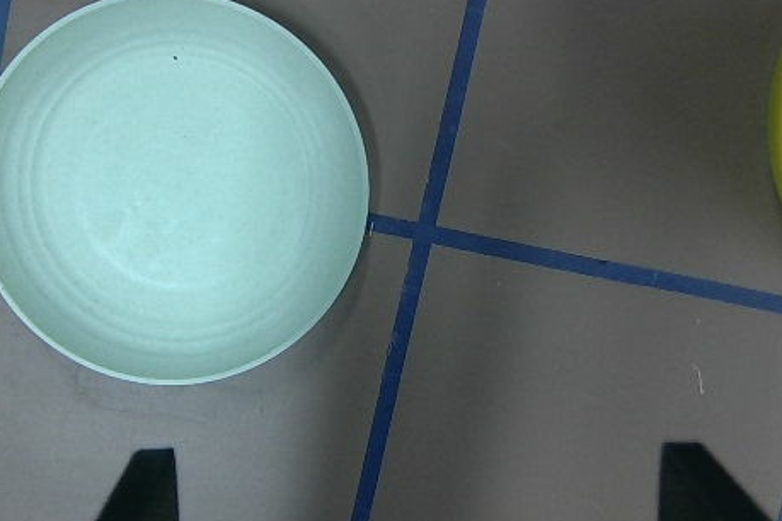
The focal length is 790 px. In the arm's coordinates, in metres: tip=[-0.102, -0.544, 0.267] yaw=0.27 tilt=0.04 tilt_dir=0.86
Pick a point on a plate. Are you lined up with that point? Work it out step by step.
Plate: pixel (169, 205)
Spot straight below the gripper: (360, 251)
Gap right in the picture ≈ -0.101 m
Gap up in the picture ≈ 0.024 m
Picture right, in the arm's axes = (cos(yaw), sin(yaw)) = (cos(0.27), sin(0.27)) = (0.964, 0.267)
Picture up, in the arm's axes = (-sin(yaw), cos(yaw)) = (-0.267, 0.964)
Move = gap right · picture right + gap up · picture up = -0.101 · (0.964, 0.267) + 0.024 · (-0.267, 0.964) = (-0.104, -0.004) m
New position = tip + move = (-0.102, -0.544) + (-0.104, -0.004) = (-0.206, -0.548) m
Distance to move = √((-0.104)² + (-0.004)²) = 0.104 m
Lined up (within 0.02 m)? 0.104 ≥ 0.02, so no
